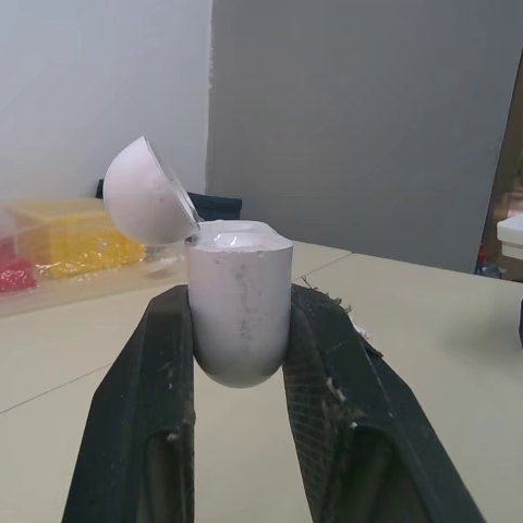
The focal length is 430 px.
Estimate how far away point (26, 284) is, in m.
0.458
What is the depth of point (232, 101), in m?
0.891
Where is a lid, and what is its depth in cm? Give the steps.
Pixel: (149, 206)
Opposite edges: (117, 156), (172, 242)
Apparent size = sqrt((172 - 117)**2 + (242 - 156)**2) = 102 px
Real size ~ 2.0 cm
Distance = focal length * real size / apparent size = 430 * 2.0 / 102 = 8.4 cm
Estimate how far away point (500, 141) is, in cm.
70.2
